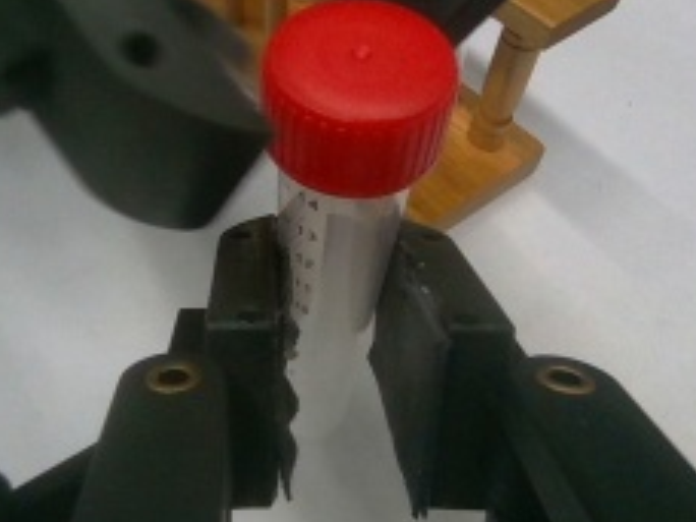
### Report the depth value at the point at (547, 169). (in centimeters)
about 28.3cm

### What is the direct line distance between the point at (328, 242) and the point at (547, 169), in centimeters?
about 22.7cm

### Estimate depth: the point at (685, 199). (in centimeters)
about 28.1cm

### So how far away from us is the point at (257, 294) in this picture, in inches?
about 3.0in

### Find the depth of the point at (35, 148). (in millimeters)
about 261mm

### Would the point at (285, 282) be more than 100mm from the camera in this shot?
nope

